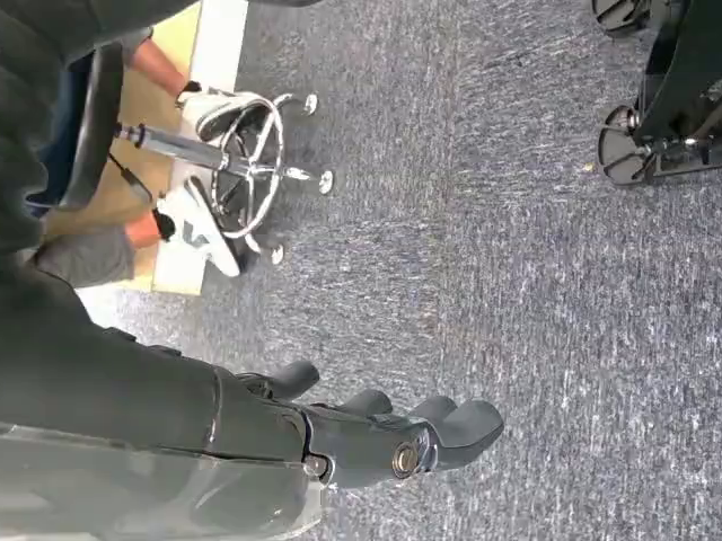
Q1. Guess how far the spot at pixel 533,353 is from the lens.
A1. approx. 61.9 cm

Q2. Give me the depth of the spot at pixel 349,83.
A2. approx. 97.2 cm

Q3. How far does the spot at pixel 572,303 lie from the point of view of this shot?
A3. approx. 58.9 cm

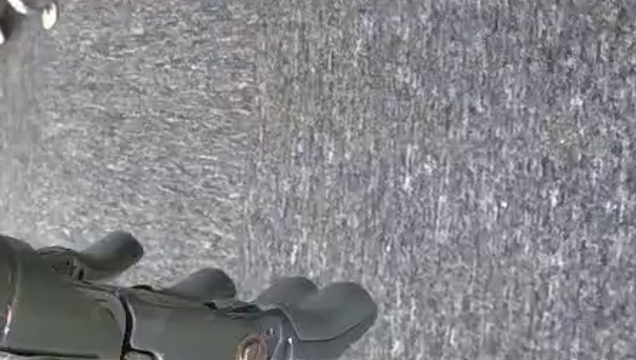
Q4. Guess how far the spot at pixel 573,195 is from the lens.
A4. approx. 57.3 cm

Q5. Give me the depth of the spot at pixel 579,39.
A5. approx. 55.8 cm

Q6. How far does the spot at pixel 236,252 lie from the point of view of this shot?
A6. approx. 79.3 cm

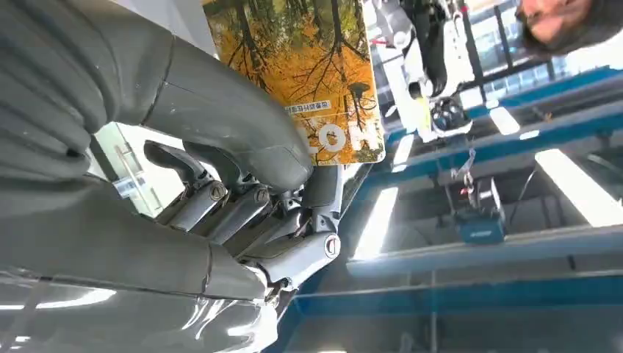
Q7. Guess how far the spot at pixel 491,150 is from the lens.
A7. approx. 368.9 cm

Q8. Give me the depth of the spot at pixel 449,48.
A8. approx. 166.2 cm

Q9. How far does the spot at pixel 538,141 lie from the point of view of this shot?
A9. approx. 347.6 cm

